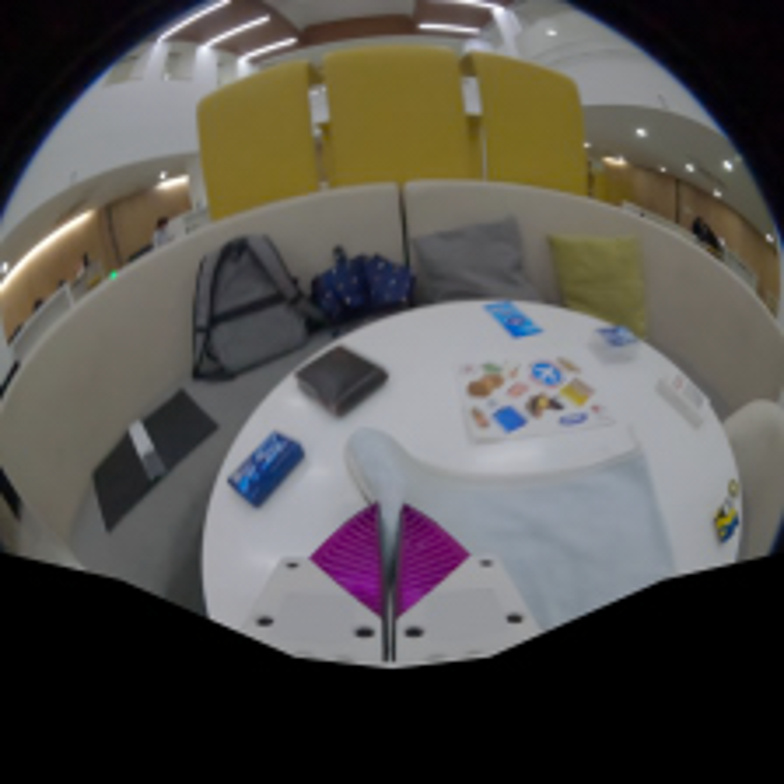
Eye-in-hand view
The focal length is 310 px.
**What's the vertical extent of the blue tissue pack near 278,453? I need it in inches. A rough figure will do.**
The blue tissue pack near 278,453 stands 1 in high.

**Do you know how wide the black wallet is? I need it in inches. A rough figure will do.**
A grasp on the black wallet requires a jaw opening of about 4 in.

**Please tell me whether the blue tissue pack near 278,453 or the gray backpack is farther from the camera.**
Given the blue tissue pack near 278,453 and the gray backpack, the farther one from the lens is the gray backpack.

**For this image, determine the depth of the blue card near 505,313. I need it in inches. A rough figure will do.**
In this image, the depth of the blue card near 505,313 is roughly 22 in.

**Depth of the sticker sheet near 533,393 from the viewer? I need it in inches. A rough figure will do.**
Looking through the camera, the sticker sheet near 533,393 is about 16 in away.

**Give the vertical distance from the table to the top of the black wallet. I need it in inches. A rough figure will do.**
The top of the black wallet is 1 in above the table.

